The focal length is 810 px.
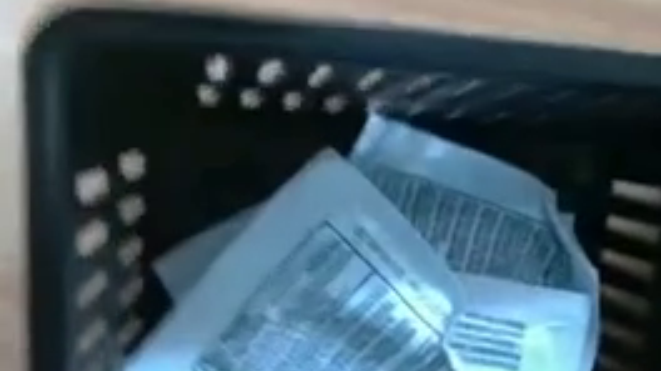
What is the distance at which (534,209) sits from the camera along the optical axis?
150 mm

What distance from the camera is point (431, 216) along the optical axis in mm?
145

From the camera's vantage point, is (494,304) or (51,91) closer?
(51,91)

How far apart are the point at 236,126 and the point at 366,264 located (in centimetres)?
3.3

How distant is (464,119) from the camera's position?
0.478 feet

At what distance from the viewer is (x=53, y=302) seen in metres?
0.094

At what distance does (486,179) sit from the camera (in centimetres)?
14.8

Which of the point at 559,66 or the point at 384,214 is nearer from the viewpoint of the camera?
the point at 559,66

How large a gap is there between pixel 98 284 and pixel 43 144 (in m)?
0.027

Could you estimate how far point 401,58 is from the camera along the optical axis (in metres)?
0.099

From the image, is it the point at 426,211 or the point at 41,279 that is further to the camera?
the point at 426,211

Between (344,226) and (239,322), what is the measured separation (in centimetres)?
2.3

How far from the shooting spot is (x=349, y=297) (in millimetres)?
134

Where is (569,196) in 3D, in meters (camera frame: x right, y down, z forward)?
(0.047, 0.002, 0.157)

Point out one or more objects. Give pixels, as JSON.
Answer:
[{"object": "black mesh basket", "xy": [78, 279]}]

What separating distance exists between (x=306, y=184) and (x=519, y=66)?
0.045 m

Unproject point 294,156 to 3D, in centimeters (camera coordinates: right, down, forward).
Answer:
(-0.6, -0.5, 14.5)

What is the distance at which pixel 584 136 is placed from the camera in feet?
0.496
